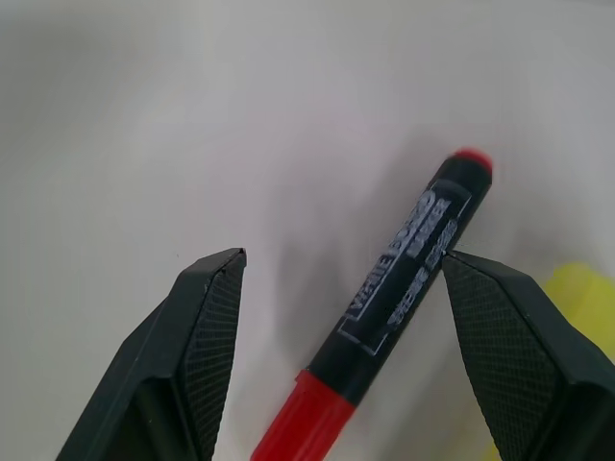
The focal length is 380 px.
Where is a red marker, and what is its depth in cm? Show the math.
Location: (398, 293)
Edges: (352, 297), (403, 330)
Size in the image = sqrt((403 - 352)**2 + (330 - 297)**2) = 61 px
True size ~ 1.8 cm
Depth = focal length * true size / size in the image = 380 * 1.8 / 61 = 11.2 cm
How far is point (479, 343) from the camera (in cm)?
7.9
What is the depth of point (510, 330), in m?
0.07
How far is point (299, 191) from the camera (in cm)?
14.1
